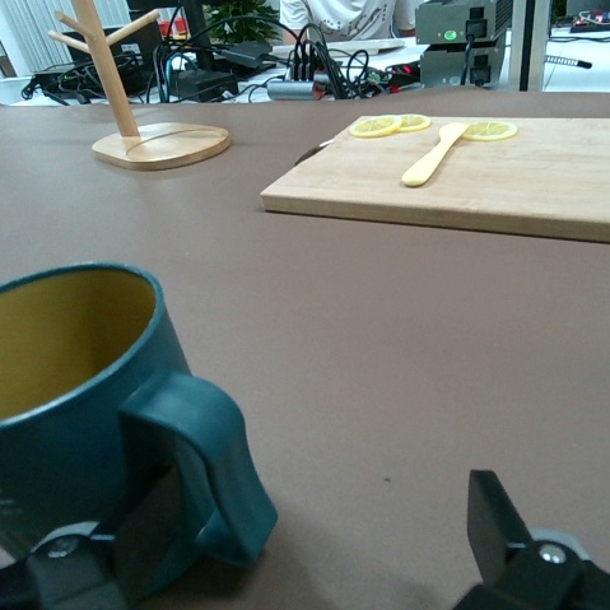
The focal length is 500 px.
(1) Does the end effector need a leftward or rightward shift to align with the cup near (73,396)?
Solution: Left
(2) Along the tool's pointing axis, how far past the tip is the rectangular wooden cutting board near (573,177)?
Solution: Around 243 mm
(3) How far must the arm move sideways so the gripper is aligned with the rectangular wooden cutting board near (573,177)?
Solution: Right: 184 mm
